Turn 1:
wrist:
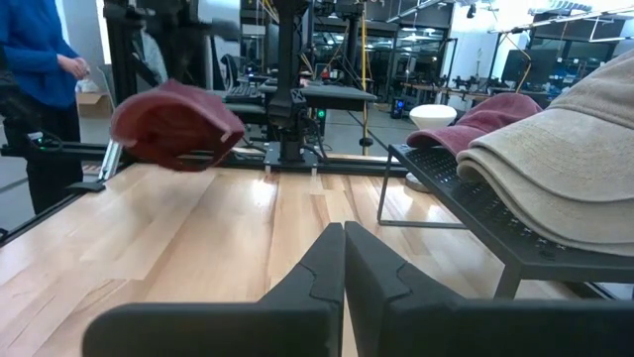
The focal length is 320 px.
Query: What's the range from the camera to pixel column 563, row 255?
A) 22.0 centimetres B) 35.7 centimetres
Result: A
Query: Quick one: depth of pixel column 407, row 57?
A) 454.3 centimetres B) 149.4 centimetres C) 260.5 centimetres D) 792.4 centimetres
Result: A
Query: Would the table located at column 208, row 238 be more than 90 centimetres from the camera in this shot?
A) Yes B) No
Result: B
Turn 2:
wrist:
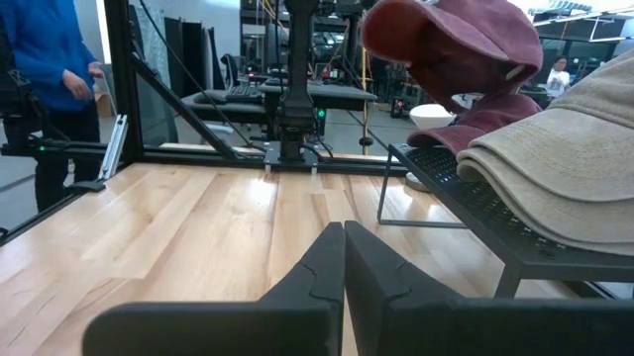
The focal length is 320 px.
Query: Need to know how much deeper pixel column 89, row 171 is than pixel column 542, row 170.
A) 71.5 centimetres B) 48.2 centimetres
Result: B
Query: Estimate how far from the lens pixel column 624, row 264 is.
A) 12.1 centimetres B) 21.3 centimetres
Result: B
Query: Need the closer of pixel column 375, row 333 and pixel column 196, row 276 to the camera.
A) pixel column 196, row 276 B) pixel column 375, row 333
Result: B
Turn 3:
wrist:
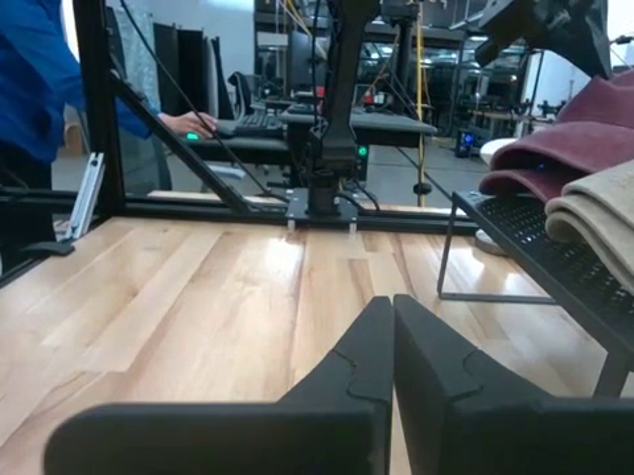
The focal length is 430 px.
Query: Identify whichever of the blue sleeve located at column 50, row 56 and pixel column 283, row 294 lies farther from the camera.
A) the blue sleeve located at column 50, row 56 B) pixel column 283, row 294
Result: A
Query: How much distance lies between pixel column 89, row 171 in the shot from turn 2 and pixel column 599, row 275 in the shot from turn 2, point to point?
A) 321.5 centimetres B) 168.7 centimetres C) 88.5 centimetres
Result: C
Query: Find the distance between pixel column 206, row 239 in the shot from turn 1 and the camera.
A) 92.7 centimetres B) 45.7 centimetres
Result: B
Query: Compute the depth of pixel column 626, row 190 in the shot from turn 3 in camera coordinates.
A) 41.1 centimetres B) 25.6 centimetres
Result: B
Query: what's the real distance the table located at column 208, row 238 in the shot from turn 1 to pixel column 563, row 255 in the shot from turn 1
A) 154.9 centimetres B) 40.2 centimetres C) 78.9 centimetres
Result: B
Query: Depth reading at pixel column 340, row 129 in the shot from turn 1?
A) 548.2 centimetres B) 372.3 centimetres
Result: B
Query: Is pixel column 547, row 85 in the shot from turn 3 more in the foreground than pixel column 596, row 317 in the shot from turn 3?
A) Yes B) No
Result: B
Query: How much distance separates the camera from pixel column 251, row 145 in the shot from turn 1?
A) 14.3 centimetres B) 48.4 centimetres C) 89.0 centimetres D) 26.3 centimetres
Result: C
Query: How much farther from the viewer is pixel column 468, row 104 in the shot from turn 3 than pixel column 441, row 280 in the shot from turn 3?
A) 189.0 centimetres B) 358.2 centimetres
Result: B
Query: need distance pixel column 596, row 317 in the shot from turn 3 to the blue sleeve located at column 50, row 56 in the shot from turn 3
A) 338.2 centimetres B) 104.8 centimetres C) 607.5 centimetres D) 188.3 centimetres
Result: B
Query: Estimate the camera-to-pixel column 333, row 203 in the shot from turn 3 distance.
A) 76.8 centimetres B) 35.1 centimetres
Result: A
